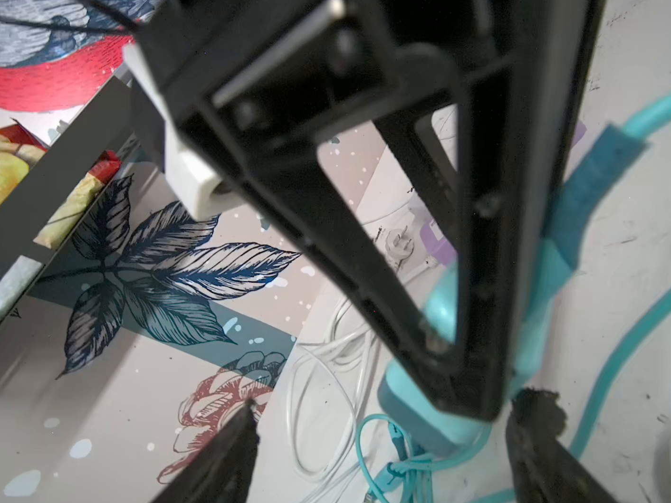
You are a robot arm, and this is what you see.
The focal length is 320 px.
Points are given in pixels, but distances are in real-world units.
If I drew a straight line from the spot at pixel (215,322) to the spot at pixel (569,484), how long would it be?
58.1 centimetres

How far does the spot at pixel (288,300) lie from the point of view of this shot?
62.4 centimetres

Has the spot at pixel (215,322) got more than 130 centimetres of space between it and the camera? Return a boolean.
false

